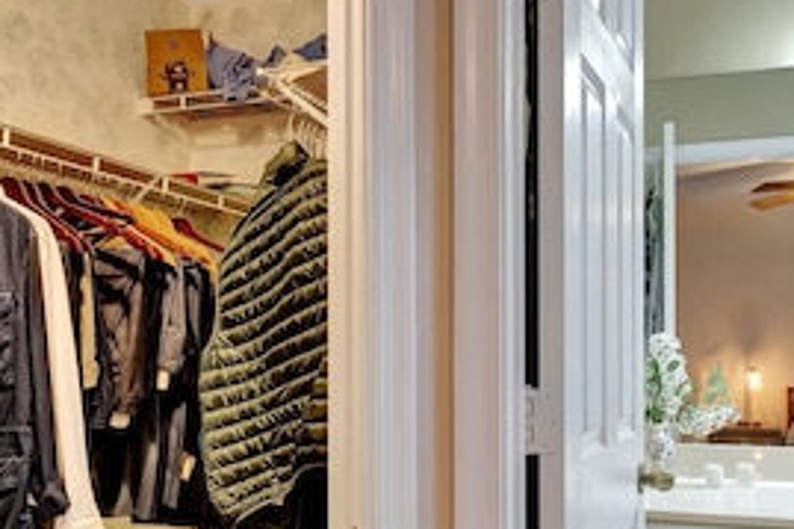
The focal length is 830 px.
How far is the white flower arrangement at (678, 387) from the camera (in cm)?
243.8
